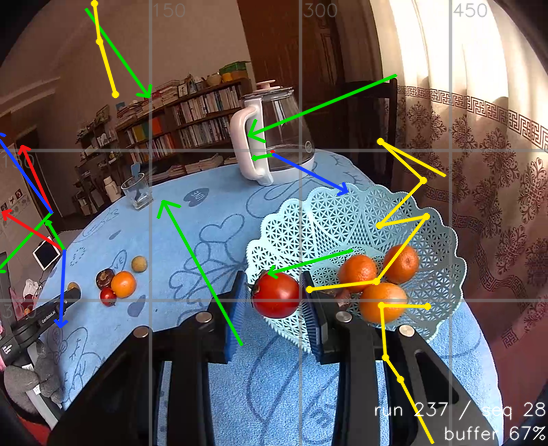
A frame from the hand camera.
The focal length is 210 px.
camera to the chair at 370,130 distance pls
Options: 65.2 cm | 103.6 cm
103.6 cm
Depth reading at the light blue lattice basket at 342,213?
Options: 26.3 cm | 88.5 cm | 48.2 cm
26.3 cm
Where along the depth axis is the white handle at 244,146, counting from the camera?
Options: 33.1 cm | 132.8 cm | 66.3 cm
33.1 cm
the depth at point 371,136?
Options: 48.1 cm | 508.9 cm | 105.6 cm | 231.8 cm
105.6 cm
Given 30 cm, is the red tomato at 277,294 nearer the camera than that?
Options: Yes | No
Yes
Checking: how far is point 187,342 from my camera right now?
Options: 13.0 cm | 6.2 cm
6.2 cm
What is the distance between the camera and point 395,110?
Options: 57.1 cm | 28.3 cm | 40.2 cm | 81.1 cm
81.1 cm
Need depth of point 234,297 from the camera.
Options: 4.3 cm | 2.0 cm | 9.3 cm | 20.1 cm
9.3 cm
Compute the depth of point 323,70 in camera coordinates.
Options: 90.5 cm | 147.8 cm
147.8 cm
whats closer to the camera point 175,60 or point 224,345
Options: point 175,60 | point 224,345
point 224,345
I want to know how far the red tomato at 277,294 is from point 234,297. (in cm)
2.7 cm
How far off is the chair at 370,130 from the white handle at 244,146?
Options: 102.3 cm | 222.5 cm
102.3 cm
